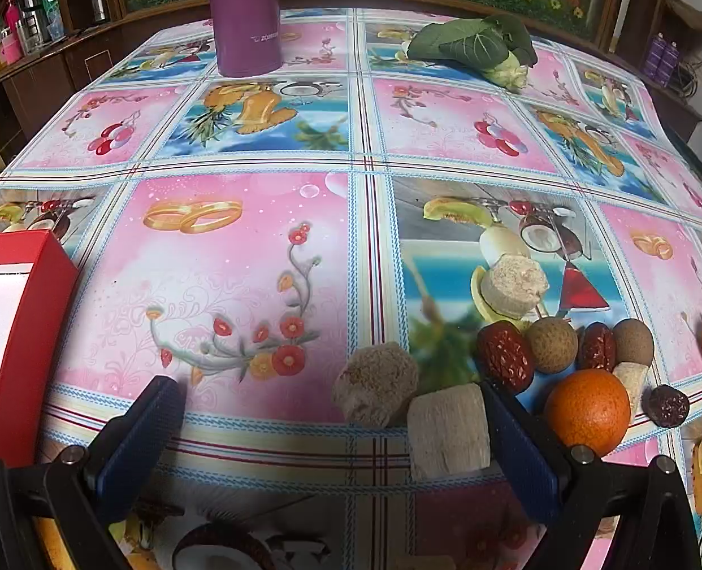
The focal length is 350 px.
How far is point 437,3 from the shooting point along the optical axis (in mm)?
801

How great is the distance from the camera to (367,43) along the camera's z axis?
0.318 m

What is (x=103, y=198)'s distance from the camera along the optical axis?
0.533 feet

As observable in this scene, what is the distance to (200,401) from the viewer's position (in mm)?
107

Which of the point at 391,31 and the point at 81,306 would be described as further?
the point at 391,31

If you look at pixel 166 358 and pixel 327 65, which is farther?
pixel 327 65

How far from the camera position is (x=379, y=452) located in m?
0.102

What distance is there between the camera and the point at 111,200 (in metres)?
0.162

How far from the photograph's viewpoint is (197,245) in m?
0.145

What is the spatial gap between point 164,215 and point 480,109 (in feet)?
0.804

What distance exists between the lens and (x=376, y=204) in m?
0.166

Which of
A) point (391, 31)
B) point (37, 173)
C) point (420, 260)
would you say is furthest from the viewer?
point (391, 31)

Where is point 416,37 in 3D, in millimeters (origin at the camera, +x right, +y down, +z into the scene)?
(69, -244, 278)

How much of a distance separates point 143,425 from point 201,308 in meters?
0.058

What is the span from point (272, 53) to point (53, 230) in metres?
0.232

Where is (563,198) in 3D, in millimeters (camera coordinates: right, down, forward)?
(134, -53, 184)

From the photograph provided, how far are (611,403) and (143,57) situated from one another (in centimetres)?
50.1

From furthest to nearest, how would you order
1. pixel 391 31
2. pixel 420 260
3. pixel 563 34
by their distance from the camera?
1. pixel 563 34
2. pixel 391 31
3. pixel 420 260

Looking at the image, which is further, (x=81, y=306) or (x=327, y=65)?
(x=327, y=65)

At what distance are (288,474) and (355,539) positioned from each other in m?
0.030

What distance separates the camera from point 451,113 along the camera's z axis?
0.764 feet

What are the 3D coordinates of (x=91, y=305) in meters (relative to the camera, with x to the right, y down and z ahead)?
(-0.114, 0.010, 0.123)

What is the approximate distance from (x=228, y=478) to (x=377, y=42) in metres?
0.405
